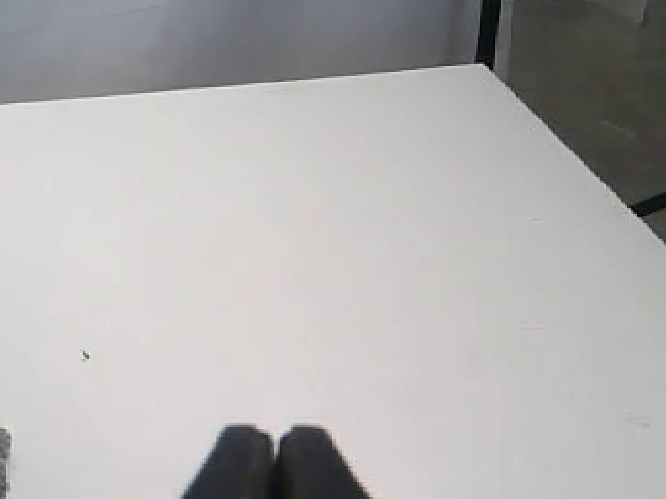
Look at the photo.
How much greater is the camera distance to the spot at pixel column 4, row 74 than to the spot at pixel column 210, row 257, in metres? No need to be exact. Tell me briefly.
0.66 m.
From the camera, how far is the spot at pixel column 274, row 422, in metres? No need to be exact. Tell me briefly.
0.40 m, roughly.
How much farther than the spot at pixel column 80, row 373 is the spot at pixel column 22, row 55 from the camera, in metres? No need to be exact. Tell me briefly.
0.74 m more distance.
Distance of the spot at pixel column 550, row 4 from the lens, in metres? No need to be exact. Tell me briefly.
Roughly 3.47 m.
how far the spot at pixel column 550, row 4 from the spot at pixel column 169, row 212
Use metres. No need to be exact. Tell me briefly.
Looks like 3.16 m.
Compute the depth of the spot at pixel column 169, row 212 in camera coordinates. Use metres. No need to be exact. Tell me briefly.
Depth: 0.54 m.
